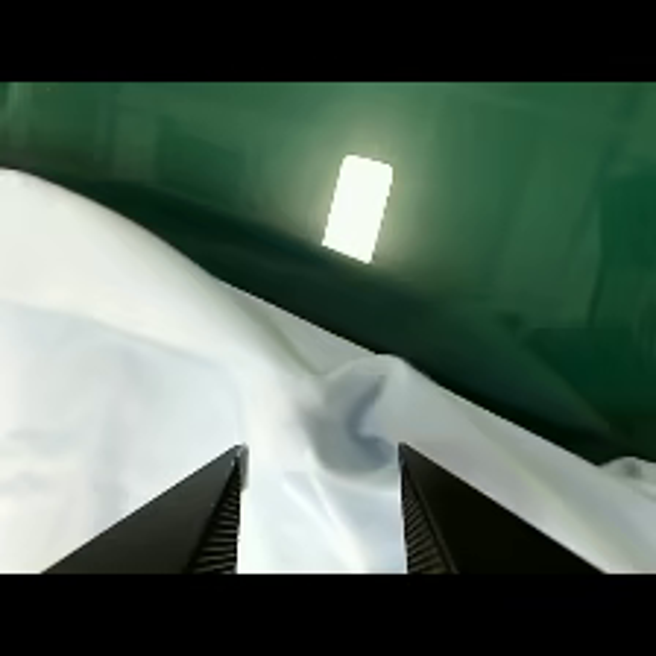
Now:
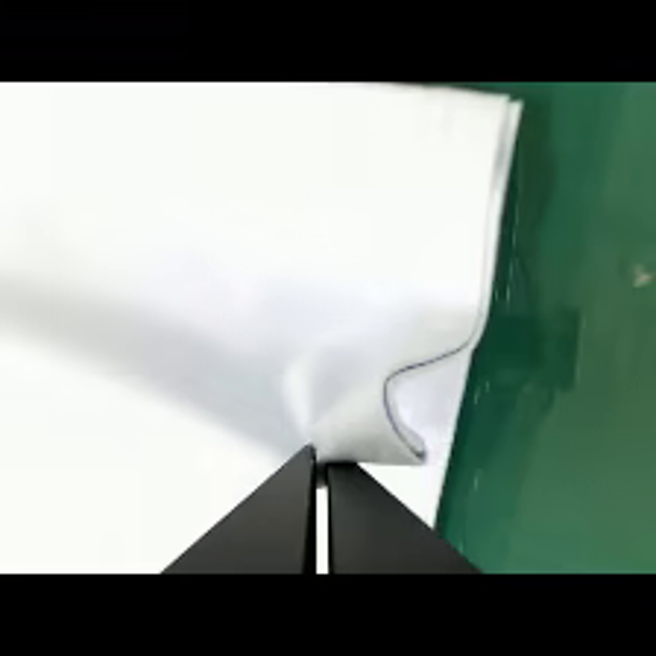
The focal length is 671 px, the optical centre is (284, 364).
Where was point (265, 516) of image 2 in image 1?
on the gripper
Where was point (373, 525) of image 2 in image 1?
on the gripper
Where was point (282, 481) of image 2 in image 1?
on the gripper
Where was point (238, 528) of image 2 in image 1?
on the gripper
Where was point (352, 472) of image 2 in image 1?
on the gripper
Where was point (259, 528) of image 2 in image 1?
on the gripper
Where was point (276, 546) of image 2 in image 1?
on the gripper
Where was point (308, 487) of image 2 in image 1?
on the gripper
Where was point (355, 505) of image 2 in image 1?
on the gripper
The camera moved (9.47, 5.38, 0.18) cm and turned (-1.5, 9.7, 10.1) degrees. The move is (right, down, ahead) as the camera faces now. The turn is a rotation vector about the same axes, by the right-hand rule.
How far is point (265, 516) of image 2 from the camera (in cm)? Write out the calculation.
Match in image 1: it moves with the camera, so can't triangulate
Depth: about 12.4 cm
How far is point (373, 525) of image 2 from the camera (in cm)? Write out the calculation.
Match in image 1: it moves with the camera, so can't triangulate
Depth: about 12.3 cm
